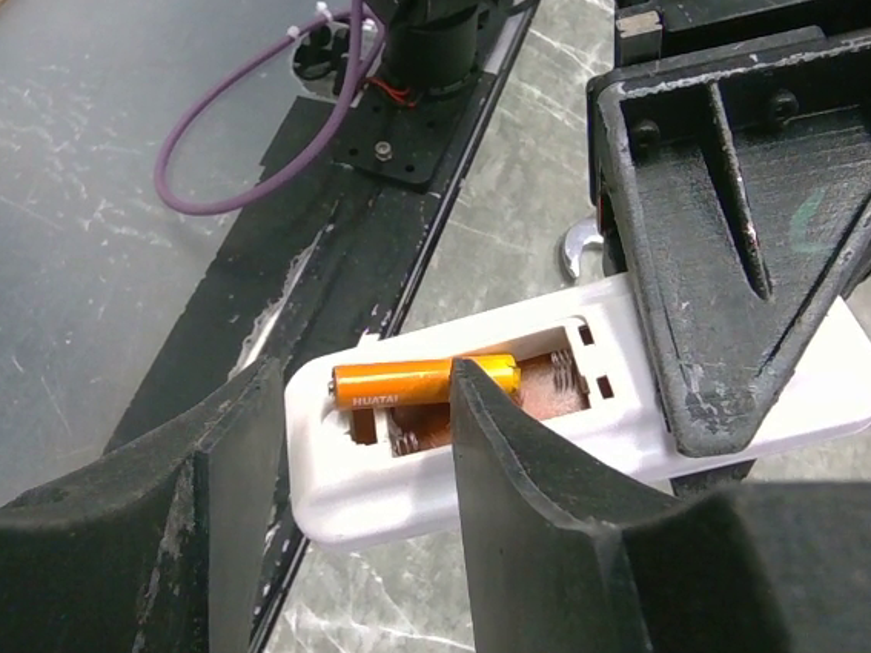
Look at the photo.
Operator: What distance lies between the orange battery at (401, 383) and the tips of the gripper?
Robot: 0.9 centimetres
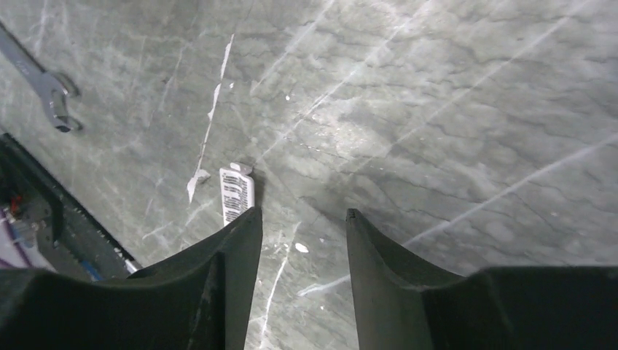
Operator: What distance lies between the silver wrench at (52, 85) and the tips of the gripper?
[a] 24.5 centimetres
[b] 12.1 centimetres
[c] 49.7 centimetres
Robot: [a] 24.5 centimetres
